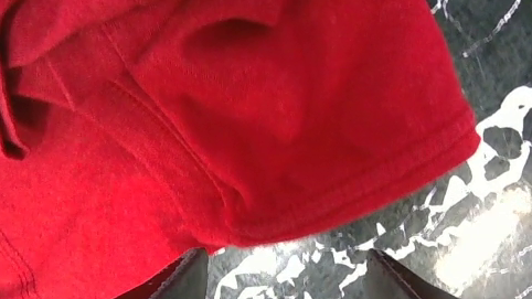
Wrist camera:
- Along the gripper's forward direction, how far do the fingertips have left to the red hem at pixel (221, 226), in m? Round it.
- about 0.02 m
- Which way should I jog the tool to line it up with the red hem at pixel (221, 226), left or right?
- left
